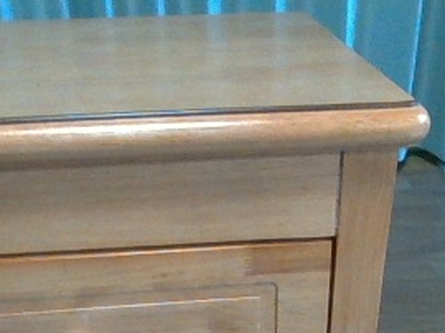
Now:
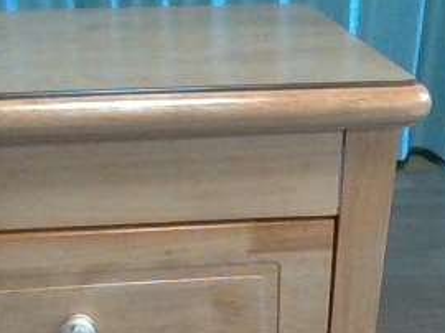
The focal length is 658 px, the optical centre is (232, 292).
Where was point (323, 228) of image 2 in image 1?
[321, 249]
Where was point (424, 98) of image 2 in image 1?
[422, 119]
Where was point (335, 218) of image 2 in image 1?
[333, 239]
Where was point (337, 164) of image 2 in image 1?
[334, 185]
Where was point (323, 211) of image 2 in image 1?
[321, 233]
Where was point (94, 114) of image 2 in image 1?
[87, 139]
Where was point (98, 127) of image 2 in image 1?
[91, 152]
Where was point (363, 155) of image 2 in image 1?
[361, 177]
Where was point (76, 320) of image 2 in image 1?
out of view
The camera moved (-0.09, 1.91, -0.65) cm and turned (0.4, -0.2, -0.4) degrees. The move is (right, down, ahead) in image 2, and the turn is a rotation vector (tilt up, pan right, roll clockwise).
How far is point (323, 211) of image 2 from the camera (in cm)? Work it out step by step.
Same point in image 1: (321, 233)
Lens distortion: small
Corrected for the turn = (321, 233) rotated by (-0.4, 0.2, 0.4) degrees = (324, 238)
Shift in y = 238 - 211 = 27 px
Pixels from centre = 238 - 292 = -54 px
Depth = (focal length * move down - pixels from centre * move ahead) / shift = (658 * 1.91 - (-54) * (-0.65)) / 27 = (1256.78 - 35.1) / 27 = 1221.68 / 27 = 45.2 cm
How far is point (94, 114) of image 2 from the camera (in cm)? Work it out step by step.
Same point in image 1: (87, 139)
Lens distortion: small
Corrected for the turn = (87, 139) rotated by (-0.4, 0.2, 0.4) degrees = (91, 143)
Shift in y = 143 - 114 = 29 px
Pixels from centre = 143 - 292 = -149 px
Depth = (focal length * move down - pixels from centre * move ahead) / shift = (658 * 1.91 - (-149) * (-0.65)) / 29 = (1256.78 - 96.85) / 29 = 1159.93 / 29 = 40.0 cm
